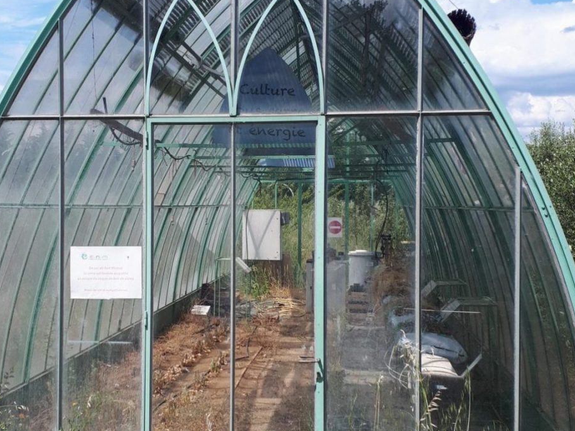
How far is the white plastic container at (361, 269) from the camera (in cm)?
659.0
